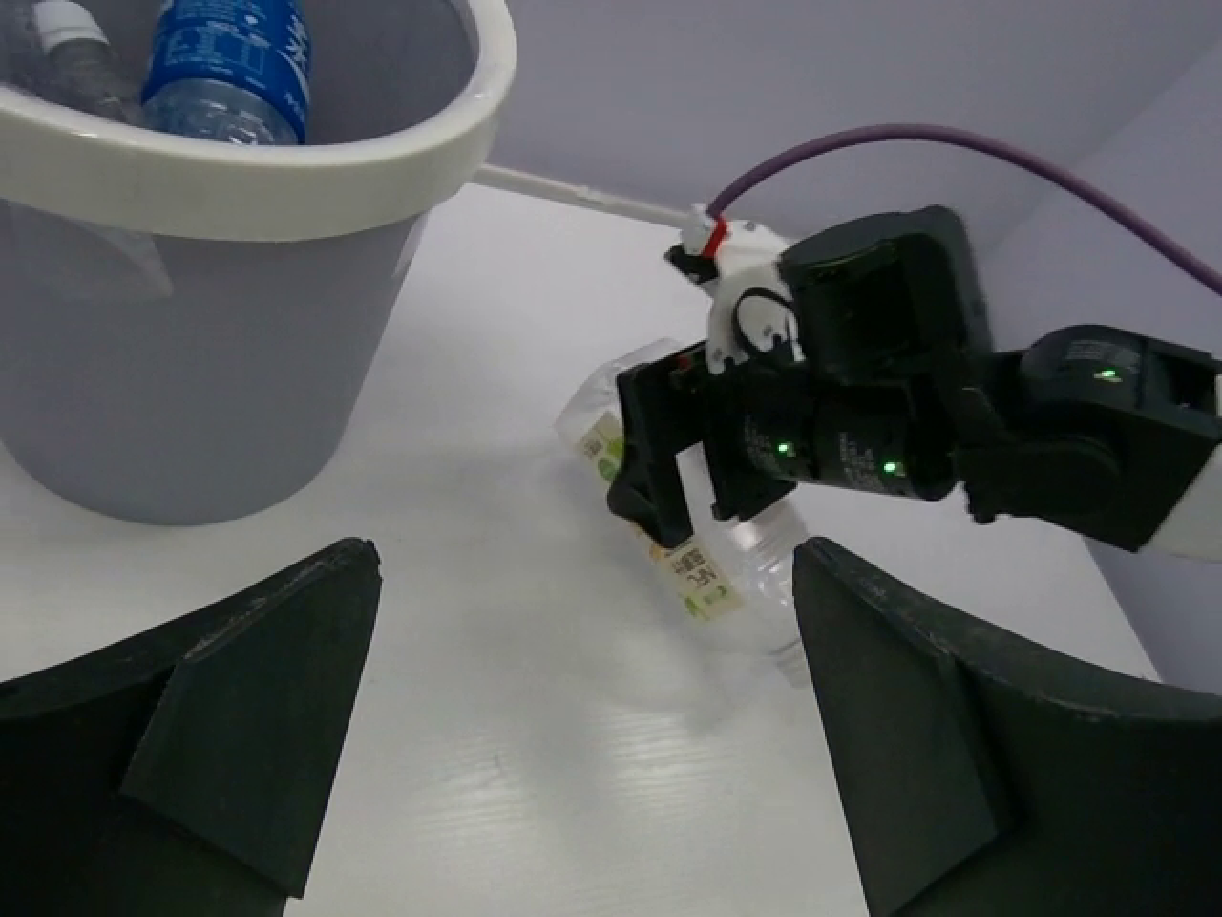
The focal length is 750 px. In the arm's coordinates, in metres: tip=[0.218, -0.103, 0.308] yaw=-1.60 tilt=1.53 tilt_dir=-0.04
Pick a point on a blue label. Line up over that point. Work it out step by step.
Blue label: pixel (243, 42)
Where the gripper would land: (367, 832)
Gap right in the picture ≈ -0.131 m
Gap up in the picture ≈ 0.244 m
Picture right, in the arm's axes = (cos(yaw), sin(yaw)) = (cos(-1.60), sin(-1.60)) = (-0.029, -1.000)
Picture up, in the arm's axes = (-sin(yaw), cos(yaw)) = (1.000, -0.029)
Move = gap right * picture right + gap up * picture up = -0.131 * (-0.029, -1.000) + 0.244 * (1.000, -0.029) = (0.248, 0.124) m
Target = tip + move = (0.218, -0.103) + (0.248, 0.124) = (0.466, 0.021) m
Distance to move = sqrt(0.248^2 + 0.124^2) = 0.277 m
Already lined up (within 0.02 m)? 0.277 >= 0.02, so no
